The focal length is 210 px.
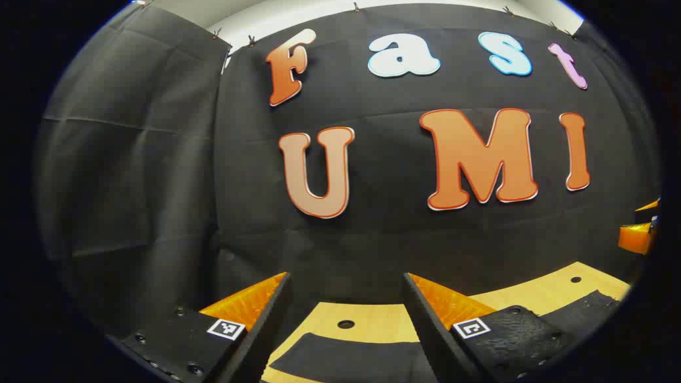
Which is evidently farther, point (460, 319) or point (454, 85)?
point (454, 85)

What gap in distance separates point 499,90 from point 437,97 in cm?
22.7

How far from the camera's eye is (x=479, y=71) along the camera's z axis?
0.470m

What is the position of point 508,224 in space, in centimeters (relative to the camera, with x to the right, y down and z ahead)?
(53.0, 12.6, 50.5)

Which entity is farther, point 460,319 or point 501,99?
point 501,99

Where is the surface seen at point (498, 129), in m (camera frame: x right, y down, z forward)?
(0.473, -0.208, 0.474)

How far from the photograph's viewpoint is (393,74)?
0.598 metres

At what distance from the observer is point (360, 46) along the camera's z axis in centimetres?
63.3

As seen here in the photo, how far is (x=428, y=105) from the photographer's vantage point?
0.564 meters

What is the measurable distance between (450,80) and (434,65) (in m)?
0.085

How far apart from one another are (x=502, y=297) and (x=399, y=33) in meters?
1.126

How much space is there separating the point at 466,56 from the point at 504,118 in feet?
0.938

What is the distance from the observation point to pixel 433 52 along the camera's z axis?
0.529 m

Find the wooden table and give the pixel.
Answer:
(378, 320)

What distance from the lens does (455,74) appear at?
0.513m

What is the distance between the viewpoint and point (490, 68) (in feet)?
1.466

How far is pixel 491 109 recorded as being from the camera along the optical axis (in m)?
0.480

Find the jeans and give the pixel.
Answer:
(353, 359)
